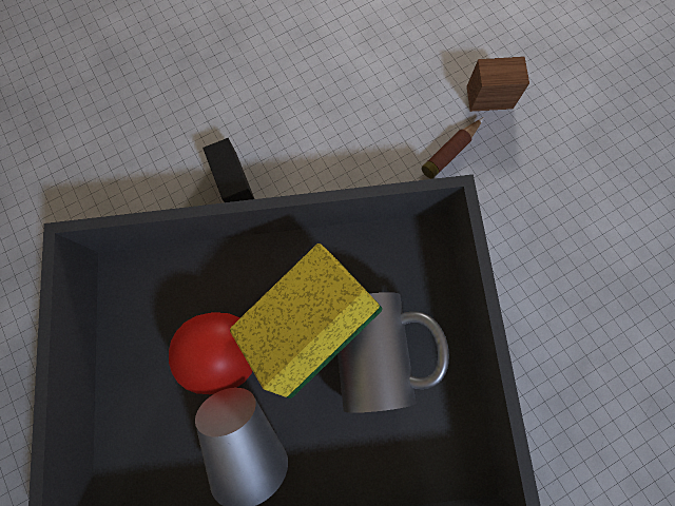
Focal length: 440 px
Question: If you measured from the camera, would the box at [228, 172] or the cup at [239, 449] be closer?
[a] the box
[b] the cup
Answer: b

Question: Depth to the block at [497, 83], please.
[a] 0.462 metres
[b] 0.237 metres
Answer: a

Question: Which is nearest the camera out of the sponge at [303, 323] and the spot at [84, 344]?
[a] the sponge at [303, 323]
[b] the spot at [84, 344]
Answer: a

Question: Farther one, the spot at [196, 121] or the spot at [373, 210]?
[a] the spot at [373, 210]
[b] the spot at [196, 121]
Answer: b

